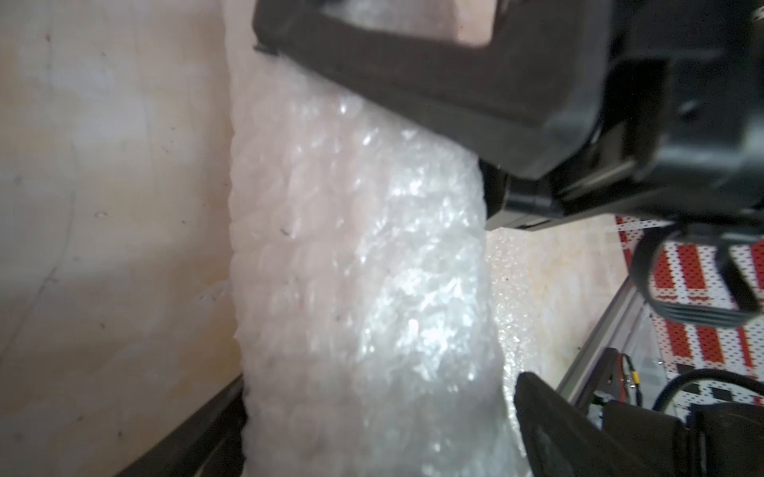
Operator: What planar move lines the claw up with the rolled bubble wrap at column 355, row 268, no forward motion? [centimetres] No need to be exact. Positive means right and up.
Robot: (-1, 5)
